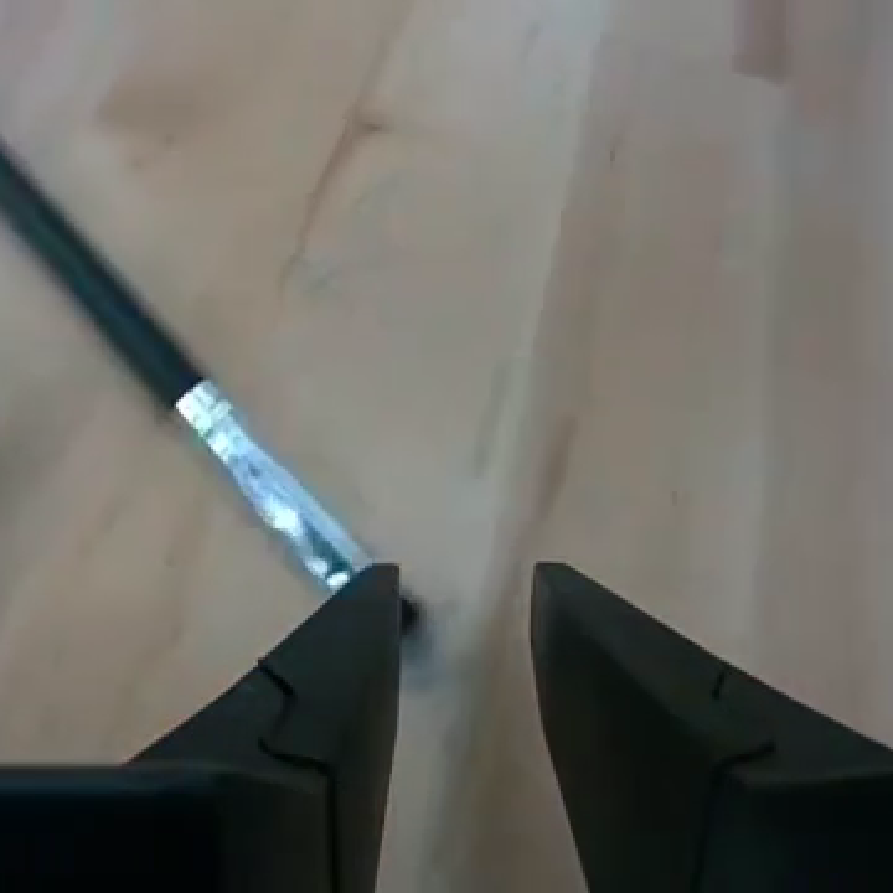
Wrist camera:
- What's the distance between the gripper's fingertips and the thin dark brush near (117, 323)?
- Roughly 0.068 metres.
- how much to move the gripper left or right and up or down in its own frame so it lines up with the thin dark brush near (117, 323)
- Left: 0.054 metres; up: 0.032 metres.
